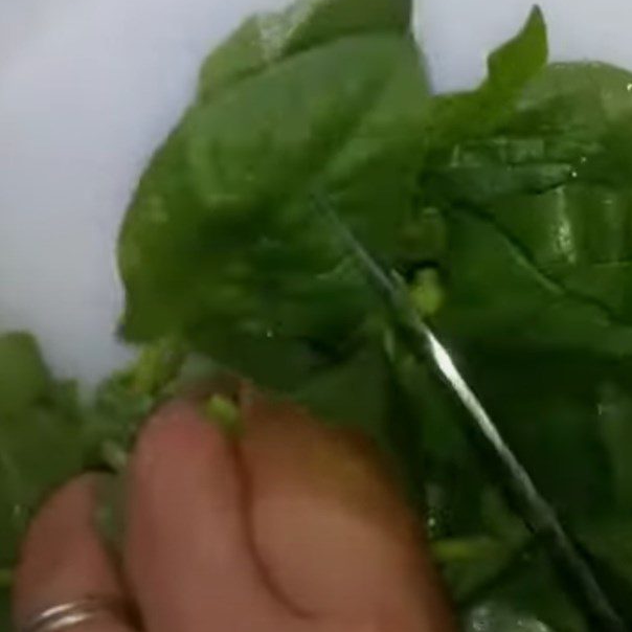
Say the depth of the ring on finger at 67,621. Seen from the camera, the ring on finger at 67,621 lies at a depth of 54.5 centimetres.
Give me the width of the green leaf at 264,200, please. For the green leaf at 264,200, the width is 4.7 centimetres.
